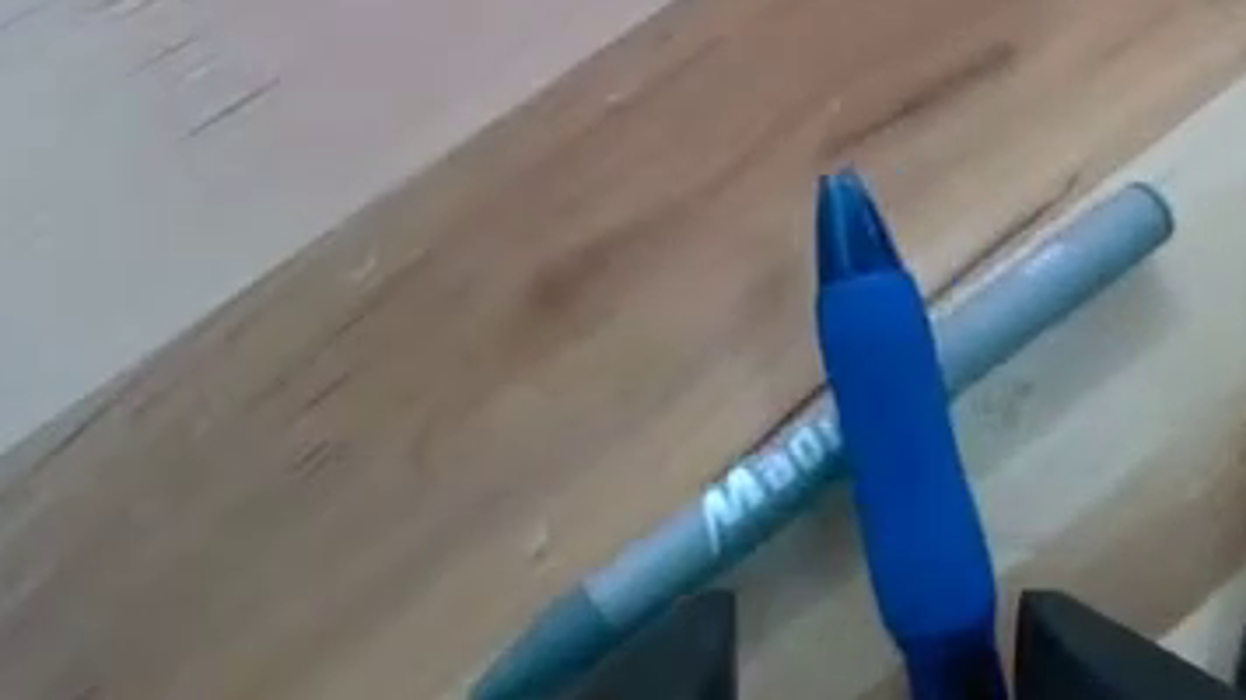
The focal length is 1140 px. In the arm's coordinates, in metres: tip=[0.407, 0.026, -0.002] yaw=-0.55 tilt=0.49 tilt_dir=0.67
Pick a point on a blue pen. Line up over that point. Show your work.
Blue pen: pixel (918, 530)
Spot straight below the gripper: (890, 646)
Offset right in the image ~ 0.003 m
Offset up in the image ~ 0.011 m
Image right, in the arm's axes = (cos(yaw), sin(yaw)) = (cos(-0.55), sin(-0.55)) = (0.853, -0.523)
Image up, in the arm's axes = (-sin(yaw), cos(yaw)) = (0.523, 0.853)
Move = offset right * image right + offset up * image up = 0.003 * (0.853, -0.523) + 0.011 * (0.523, 0.853) = (0.008, 0.008) m
Goal = tip + move = (0.407, 0.026) + (0.008, 0.008) = (0.415, 0.034) m
Length of the move = sqrt(0.008**2 + 0.008**2) = 0.011 m
Already lined up (within 0.02 m)? 0.011 < 0.02, so yes
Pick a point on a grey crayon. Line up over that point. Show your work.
Grey crayon: pixel (1037, 288)
Spot straight below the gripper: (890, 646)
Offset right in the image ~ 0.020 m
Offset up in the image ~ 0.038 m
Image right, in the arm's axes = (cos(yaw), sin(yaw)) = (cos(-0.55), sin(-0.55)) = (0.853, -0.523)
Image up, in the arm's axes = (-sin(yaw), cos(yaw)) = (0.523, 0.853)
Move = offset right * image right + offset up * image up = 0.020 * (0.853, -0.523) + 0.038 * (0.523, 0.853) = (0.037, 0.022) m
Goal = tip + move = (0.407, 0.026) + (0.037, 0.022) = (0.444, 0.048) m
Length of the move = sqrt(0.037**2 + 0.022**2) = 0.043 m
Already lined up (within 0.02 m)? 0.043 >= 0.02, so no
